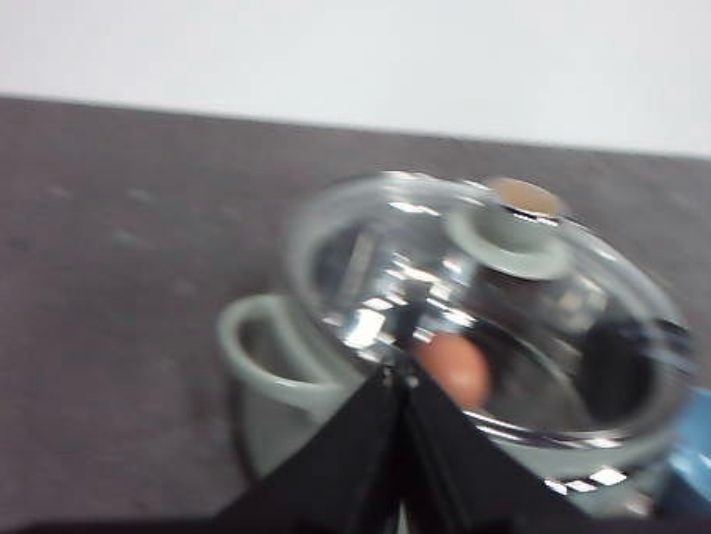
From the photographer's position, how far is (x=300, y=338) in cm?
34.3

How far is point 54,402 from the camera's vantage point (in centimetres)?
43.9

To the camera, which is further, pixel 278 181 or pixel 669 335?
pixel 278 181

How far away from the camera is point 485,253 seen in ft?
1.178

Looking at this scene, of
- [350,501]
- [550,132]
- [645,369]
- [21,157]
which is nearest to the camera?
[350,501]

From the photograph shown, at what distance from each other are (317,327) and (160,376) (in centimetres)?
18.4

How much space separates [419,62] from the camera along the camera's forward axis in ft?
2.915

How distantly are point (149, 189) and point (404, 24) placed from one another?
0.380m

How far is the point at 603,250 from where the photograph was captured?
45.5 centimetres

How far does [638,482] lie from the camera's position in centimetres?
32.2

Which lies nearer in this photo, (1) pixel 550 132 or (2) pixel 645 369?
(2) pixel 645 369

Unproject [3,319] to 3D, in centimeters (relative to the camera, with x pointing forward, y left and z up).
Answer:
(48.7, 23.0, -3.4)

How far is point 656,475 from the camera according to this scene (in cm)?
33.3

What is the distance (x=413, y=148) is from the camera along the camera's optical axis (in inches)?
34.93

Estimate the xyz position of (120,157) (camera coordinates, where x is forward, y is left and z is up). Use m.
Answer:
(0.702, 0.227, 0.106)

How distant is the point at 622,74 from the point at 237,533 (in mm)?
1048

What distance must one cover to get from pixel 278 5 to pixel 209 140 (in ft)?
0.567

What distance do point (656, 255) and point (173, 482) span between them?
594 mm

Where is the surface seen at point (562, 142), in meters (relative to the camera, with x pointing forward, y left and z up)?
(1.032, -0.306, 0.185)

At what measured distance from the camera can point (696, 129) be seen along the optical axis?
1091 millimetres

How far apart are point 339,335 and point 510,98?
28.35 inches

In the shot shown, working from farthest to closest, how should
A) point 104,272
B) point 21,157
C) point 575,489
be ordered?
point 21,157 > point 104,272 > point 575,489

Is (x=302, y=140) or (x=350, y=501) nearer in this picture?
(x=350, y=501)
